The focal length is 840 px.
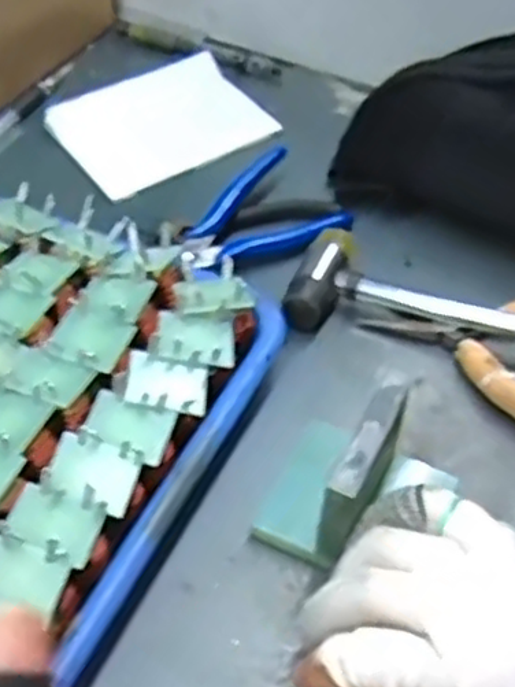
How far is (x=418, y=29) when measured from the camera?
577mm

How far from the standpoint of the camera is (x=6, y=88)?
1.940ft

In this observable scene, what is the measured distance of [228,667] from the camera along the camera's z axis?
33.4 centimetres

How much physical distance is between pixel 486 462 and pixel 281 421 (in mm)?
98

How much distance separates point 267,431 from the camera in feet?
1.346

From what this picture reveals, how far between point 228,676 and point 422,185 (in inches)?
11.68

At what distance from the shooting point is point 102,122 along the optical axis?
0.587 m

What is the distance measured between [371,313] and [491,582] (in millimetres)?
190

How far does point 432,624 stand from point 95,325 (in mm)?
203

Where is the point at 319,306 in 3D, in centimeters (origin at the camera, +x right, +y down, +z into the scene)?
(3.2, -1.8, 44.3)

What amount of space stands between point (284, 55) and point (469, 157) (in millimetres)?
231

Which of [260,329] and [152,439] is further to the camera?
[260,329]

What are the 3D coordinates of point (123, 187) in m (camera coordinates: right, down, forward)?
(-0.095, -0.109, 0.595)

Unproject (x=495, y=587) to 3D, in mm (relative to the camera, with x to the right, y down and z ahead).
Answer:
(83, 86, 299)

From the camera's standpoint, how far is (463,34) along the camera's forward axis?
56.0 cm

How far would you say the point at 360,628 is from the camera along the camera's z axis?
290mm

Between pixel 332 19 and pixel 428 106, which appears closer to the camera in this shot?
pixel 428 106

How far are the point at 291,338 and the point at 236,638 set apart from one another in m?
0.174

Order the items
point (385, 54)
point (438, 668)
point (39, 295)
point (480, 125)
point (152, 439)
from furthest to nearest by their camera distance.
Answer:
point (385, 54), point (480, 125), point (39, 295), point (152, 439), point (438, 668)

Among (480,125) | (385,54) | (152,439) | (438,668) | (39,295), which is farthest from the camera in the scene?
(385,54)

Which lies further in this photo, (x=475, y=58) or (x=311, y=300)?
(x=475, y=58)

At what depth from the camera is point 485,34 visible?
551mm

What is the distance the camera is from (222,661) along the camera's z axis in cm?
33.5
